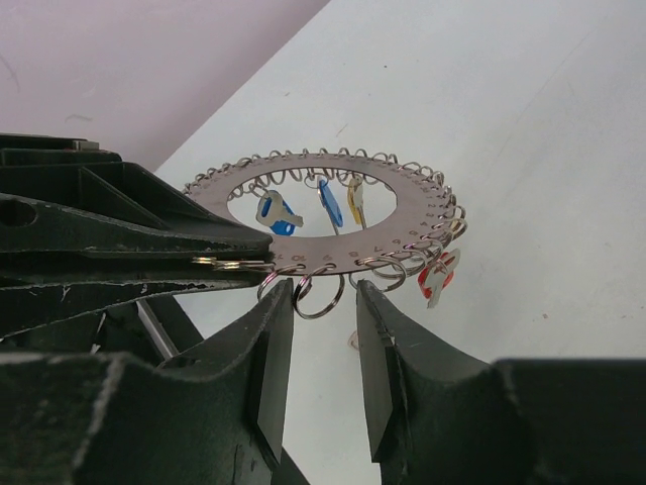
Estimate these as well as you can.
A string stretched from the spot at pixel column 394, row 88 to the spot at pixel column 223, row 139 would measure 27.4 cm.
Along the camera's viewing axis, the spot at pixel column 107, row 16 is 54.4 cm out.
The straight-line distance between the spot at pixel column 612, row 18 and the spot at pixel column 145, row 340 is 66.9 cm.
